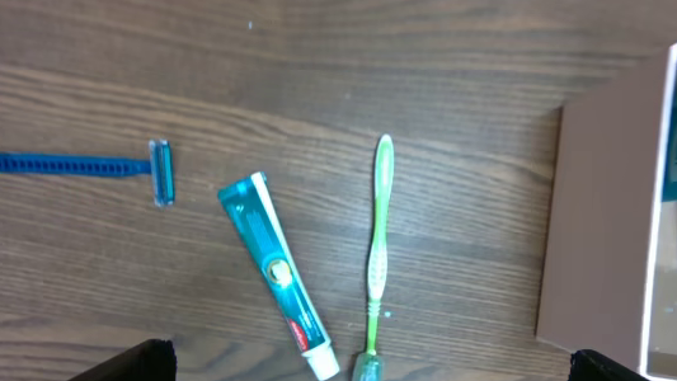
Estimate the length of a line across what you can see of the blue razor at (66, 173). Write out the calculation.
Real span ≈ 10.7 cm
Opposite edges: (5, 173), (172, 173)
Span in the image = 172 − 5 = 167 px
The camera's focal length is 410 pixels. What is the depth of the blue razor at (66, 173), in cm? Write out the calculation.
Distance from the camera = focal length × real span ÷ span in the image = 410 × 10.7 ÷ 167 = 26.3 cm
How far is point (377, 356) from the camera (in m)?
0.291
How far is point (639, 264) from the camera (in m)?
0.219
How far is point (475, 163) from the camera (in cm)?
31.5
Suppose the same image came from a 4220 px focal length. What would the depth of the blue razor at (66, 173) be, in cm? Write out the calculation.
Distance from the camera = focal length × real span ÷ span in the image = 4220 × 10.7 ÷ 167 = 270.4 cm
